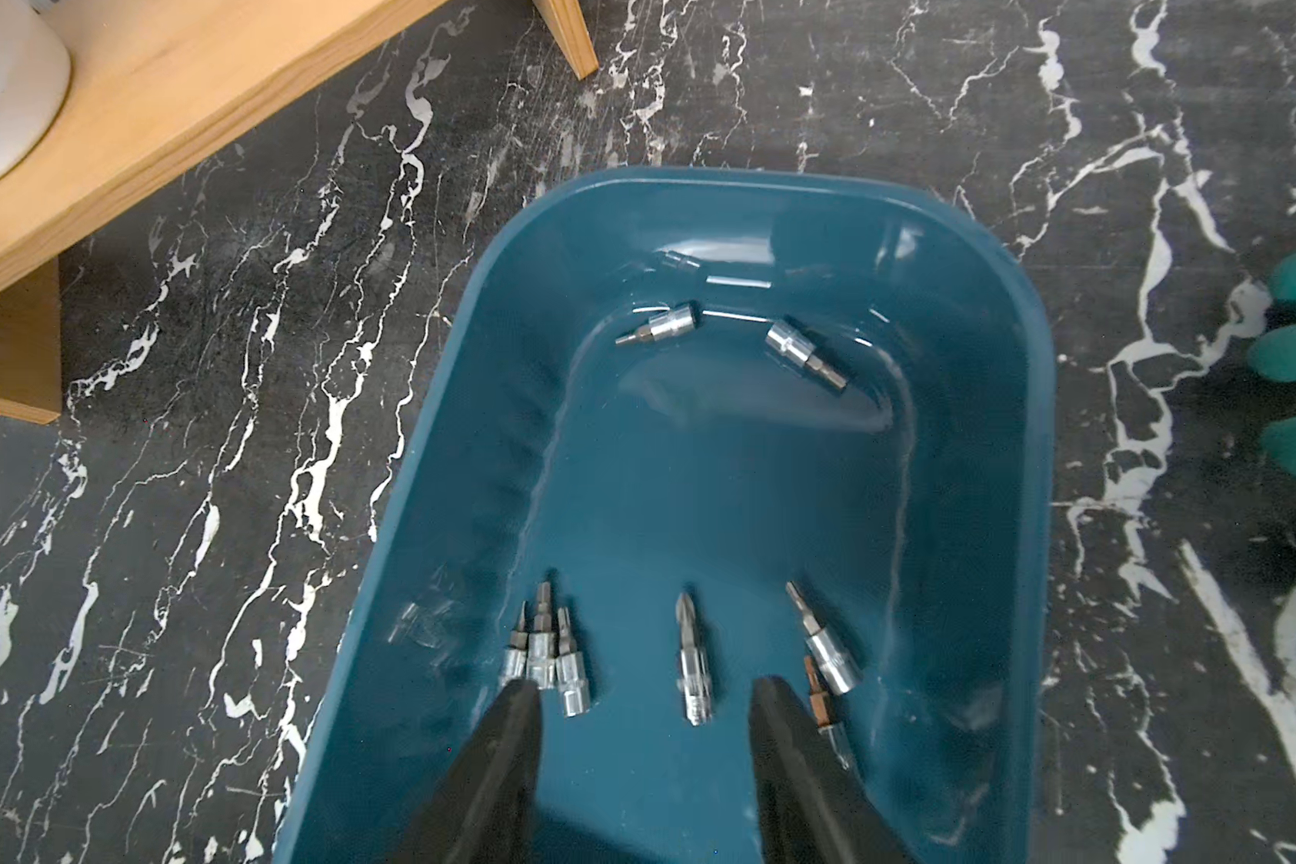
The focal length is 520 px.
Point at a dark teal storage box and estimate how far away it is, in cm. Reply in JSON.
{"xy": [640, 471], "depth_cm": 20.8}
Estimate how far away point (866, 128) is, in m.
0.231
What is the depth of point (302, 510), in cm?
24.3
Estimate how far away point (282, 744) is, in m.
0.213
